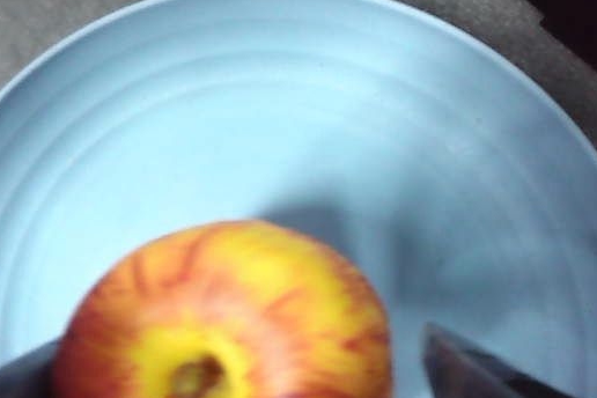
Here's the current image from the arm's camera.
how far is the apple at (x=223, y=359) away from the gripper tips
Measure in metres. 0.047m
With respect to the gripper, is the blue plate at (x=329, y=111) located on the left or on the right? right
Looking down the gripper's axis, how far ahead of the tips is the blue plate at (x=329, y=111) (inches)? 1.5in
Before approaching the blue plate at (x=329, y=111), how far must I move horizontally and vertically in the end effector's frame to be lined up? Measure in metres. right by 0.020m, then up by 0.052m
